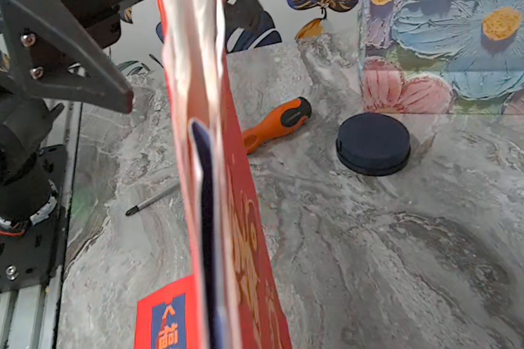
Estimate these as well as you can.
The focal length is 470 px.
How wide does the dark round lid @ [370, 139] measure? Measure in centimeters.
7.9 centimeters
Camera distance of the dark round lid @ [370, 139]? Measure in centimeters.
53.9 centimeters
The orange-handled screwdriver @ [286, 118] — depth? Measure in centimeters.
58.8 centimeters
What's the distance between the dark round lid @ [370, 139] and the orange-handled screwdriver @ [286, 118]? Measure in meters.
0.104 meters
